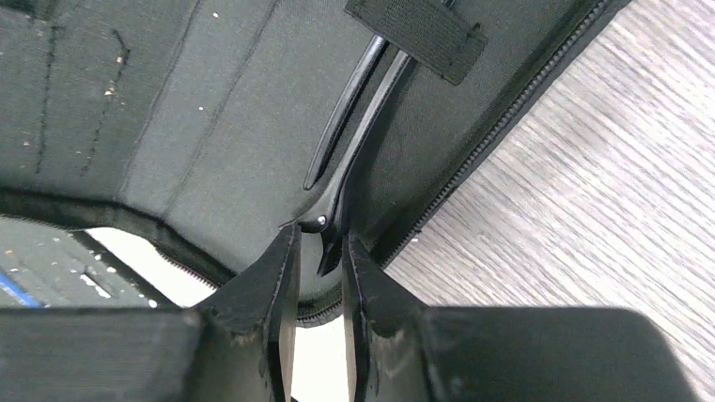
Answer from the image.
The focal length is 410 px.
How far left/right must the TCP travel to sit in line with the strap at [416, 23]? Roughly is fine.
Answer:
Estimate: 0.03m to the right.
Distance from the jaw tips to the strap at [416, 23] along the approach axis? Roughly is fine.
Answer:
0.04m in the pointing direction.
